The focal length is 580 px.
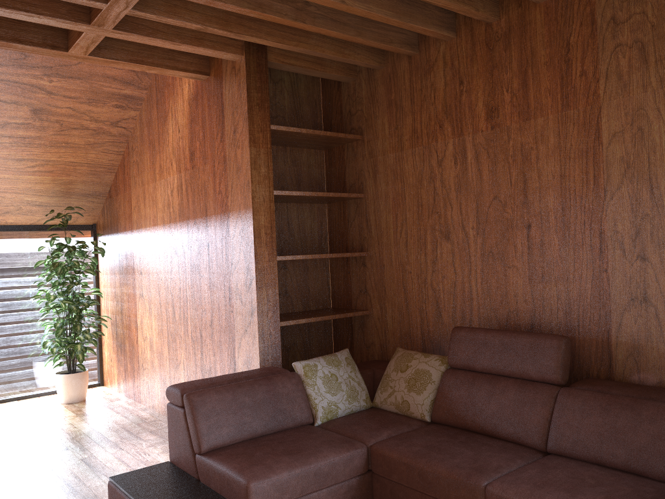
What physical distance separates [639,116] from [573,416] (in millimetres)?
1256

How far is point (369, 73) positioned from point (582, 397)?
91.6 inches

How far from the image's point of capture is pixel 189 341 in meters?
3.94

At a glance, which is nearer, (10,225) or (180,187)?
(180,187)

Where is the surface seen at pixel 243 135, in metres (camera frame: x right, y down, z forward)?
(-0.56, -0.66, 3.26)

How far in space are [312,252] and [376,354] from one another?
2.71ft

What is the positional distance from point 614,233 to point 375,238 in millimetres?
1538

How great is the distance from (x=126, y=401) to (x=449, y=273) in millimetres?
3157

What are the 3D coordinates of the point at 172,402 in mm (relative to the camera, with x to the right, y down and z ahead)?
(-812, 717, 2760)

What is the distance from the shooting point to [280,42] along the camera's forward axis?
3076mm

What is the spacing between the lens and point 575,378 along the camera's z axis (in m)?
2.65

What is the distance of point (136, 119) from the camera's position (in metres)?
4.59

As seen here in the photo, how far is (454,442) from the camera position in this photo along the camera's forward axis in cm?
249

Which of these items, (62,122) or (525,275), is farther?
(62,122)

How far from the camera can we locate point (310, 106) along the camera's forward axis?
4005 mm

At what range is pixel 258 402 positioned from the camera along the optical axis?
277cm

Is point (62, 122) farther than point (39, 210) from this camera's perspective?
No

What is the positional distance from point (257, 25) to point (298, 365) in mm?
1787

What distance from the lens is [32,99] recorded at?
4.05 meters

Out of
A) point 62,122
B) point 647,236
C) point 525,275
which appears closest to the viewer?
point 647,236

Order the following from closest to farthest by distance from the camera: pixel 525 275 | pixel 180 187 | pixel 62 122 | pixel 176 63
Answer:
pixel 525 275 → pixel 176 63 → pixel 180 187 → pixel 62 122

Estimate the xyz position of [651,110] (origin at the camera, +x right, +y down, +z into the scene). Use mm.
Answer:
(1259, -581, 2346)

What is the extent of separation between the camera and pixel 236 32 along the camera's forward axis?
2908 millimetres
